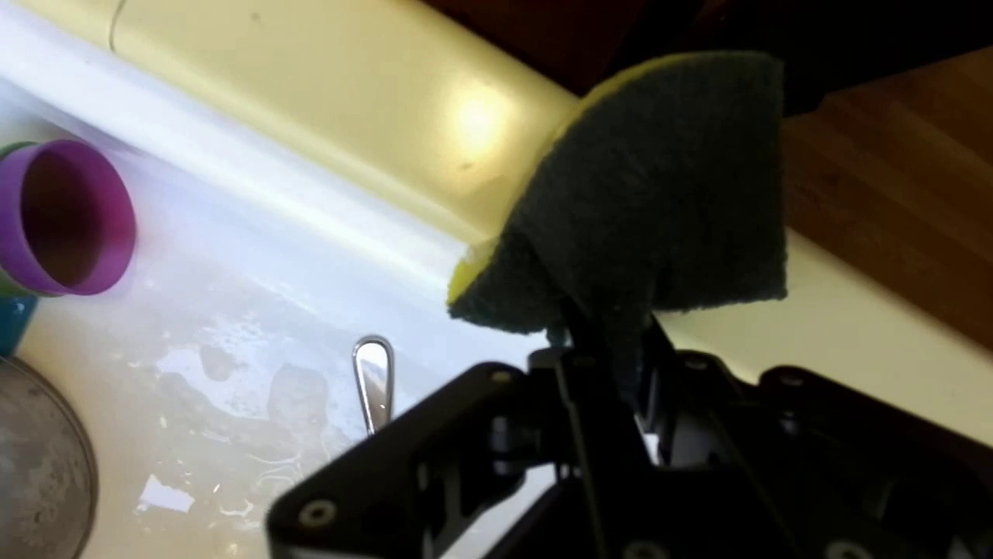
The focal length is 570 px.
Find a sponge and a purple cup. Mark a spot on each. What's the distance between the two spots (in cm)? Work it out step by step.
Sponge: pixel (642, 234), depth: about 12.9 cm
Purple cup: pixel (67, 212), depth: about 30.5 cm
Difference in the image plane: about 26.5 cm
Depth difference = 30.5 - 12.9 = 17.6 cm
Distance = sqrt(difference in the image plane^2 + depth difference^2) = sqrt(26.5^2 + 17.6^2) = 31.8 cm
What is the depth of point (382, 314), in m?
0.350
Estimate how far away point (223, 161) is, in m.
0.184
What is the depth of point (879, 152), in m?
1.102
